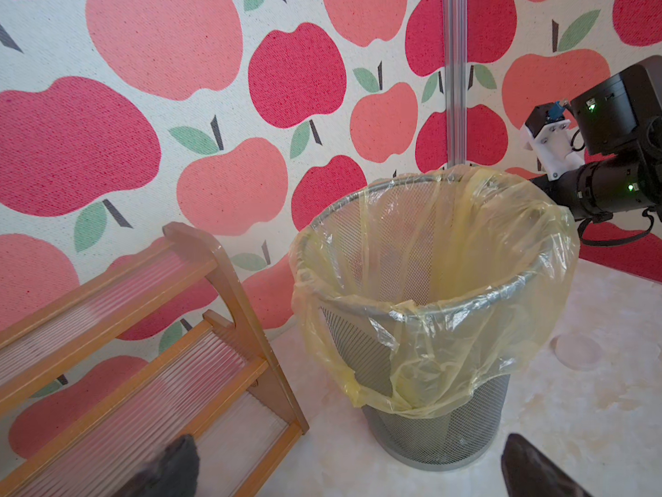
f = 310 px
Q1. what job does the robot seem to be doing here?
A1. it looks like it's handling the trash bag in the waste bin, either fitting it or taking it out.

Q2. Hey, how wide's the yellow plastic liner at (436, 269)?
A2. 243 mm

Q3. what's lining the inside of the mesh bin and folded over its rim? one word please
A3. bag

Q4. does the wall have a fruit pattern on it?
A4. yes, the wall is covered in a fruit pattern.

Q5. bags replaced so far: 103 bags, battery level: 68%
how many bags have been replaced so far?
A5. 103 bags

